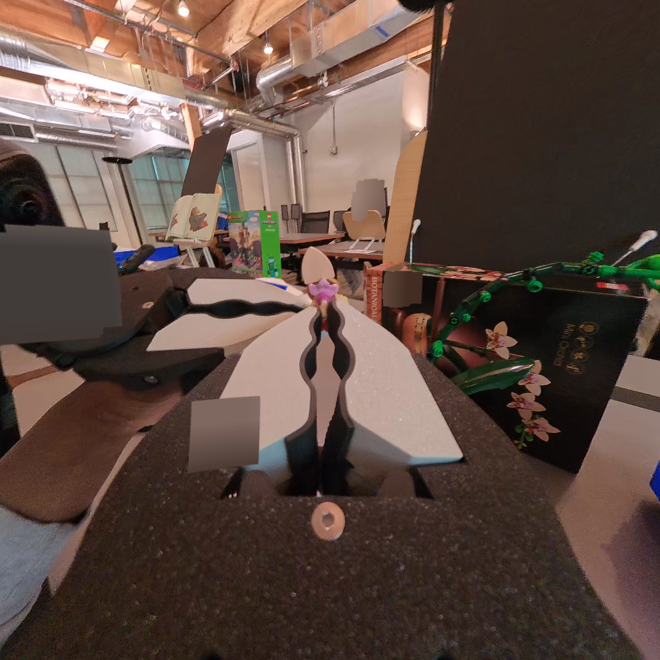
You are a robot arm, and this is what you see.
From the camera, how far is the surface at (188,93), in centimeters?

414.4 cm.

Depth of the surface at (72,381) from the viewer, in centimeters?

About 48.8 cm.

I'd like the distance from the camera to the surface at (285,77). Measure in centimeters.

Approximately 373.5 cm.

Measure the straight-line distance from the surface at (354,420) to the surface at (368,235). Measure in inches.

It's about 89.2 in.

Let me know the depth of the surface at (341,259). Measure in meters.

2.378 m, roughly.

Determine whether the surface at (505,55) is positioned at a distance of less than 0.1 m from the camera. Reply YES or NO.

NO

